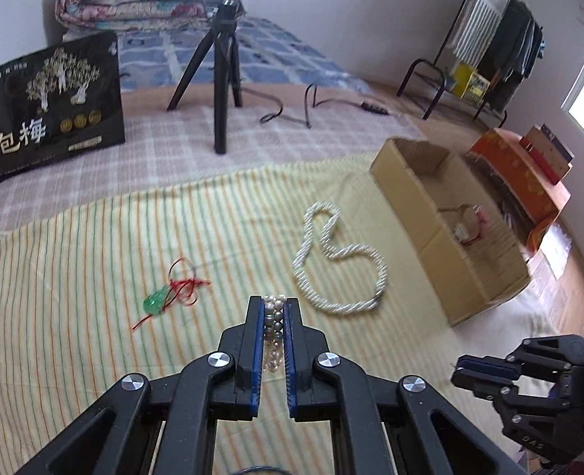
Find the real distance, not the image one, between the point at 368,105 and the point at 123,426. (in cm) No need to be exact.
around 65 centimetres
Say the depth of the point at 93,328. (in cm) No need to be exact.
around 17 centimetres
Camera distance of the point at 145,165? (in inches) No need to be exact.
around 11 inches
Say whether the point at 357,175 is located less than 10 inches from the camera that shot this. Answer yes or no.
no
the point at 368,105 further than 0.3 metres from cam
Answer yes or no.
yes
